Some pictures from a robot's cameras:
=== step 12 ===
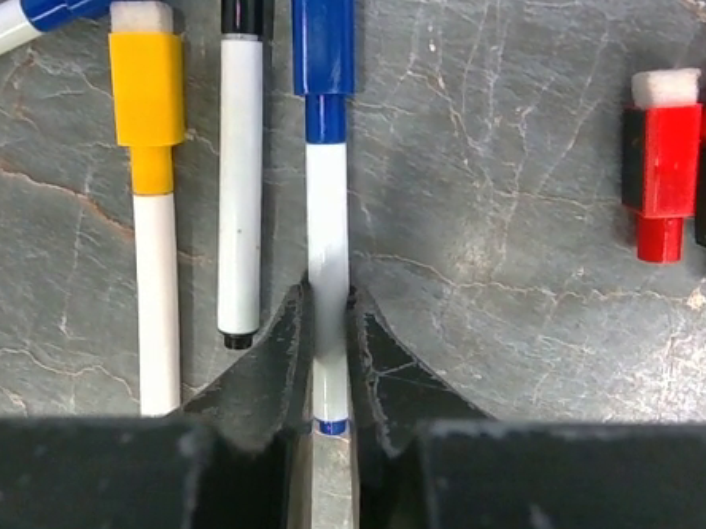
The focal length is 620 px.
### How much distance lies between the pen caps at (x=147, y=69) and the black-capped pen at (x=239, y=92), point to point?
0.020 metres

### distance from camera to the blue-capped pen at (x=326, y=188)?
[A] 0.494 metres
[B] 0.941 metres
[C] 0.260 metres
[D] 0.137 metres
D

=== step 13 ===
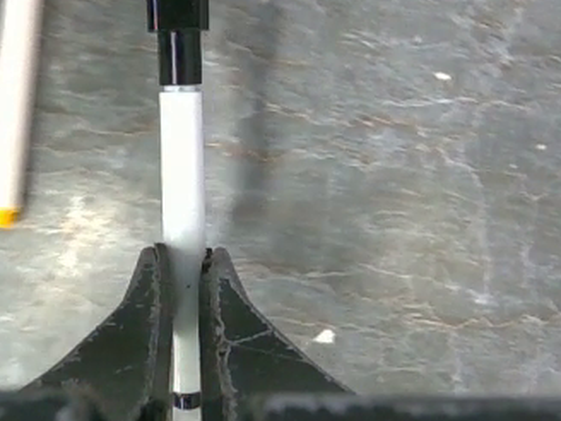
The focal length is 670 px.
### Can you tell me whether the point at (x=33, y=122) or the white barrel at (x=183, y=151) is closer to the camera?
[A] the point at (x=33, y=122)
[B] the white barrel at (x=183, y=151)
B

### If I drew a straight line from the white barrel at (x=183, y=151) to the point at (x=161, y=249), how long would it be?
0.021 metres

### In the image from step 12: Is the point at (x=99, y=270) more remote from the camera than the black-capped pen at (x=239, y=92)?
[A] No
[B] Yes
B

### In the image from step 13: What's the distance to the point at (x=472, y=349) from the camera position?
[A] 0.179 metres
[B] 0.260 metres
A

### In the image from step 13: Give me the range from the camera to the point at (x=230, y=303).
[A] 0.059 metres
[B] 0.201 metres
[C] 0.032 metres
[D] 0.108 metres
D

